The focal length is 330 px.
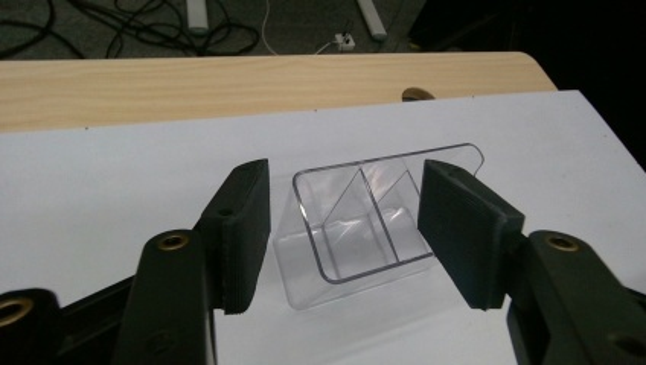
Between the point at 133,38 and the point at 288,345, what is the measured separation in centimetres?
120.9

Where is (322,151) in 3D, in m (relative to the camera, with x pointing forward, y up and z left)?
(0.314, 0.030, 0.001)

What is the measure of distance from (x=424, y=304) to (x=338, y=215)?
10.0 cm

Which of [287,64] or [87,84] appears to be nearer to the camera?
[87,84]

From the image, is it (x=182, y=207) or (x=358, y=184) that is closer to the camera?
(x=358, y=184)

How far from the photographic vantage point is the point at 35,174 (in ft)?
0.800

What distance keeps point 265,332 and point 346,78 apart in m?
0.291

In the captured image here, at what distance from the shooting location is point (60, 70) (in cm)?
30.7

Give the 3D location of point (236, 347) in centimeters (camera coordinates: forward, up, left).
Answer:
(22.2, -11.1, 5.8)

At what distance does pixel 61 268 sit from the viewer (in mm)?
220

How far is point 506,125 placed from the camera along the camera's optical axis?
1.295ft

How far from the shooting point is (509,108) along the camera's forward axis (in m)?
0.411

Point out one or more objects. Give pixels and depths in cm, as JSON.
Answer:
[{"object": "box", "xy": [358, 221], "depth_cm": 28.7}, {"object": "bare wooden strip", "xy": [229, 84], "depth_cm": 34.5}]

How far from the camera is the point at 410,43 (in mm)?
1406

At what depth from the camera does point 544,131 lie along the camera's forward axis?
40.8 centimetres

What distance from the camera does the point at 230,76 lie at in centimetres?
35.1

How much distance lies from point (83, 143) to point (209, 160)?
0.322ft

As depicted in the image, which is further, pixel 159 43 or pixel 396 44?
pixel 396 44
